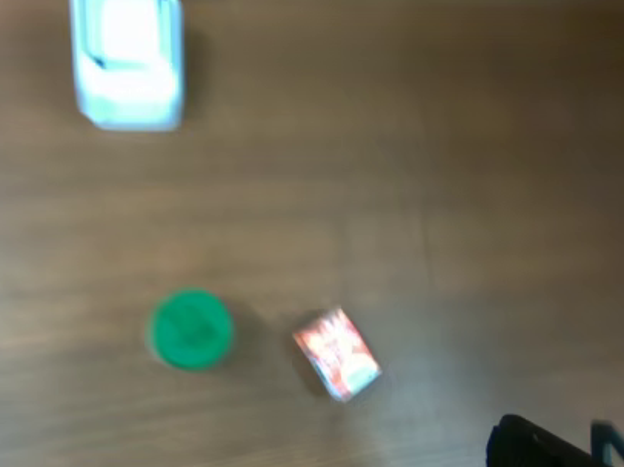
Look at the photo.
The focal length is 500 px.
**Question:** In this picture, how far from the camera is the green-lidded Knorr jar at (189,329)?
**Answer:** 41.1 centimetres

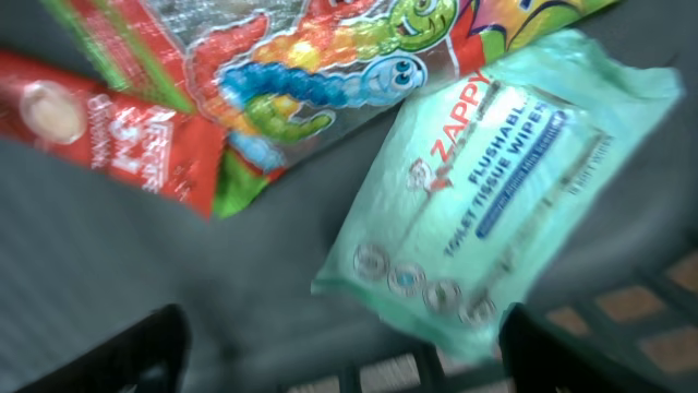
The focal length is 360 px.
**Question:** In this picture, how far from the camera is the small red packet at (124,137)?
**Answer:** 11.1 centimetres

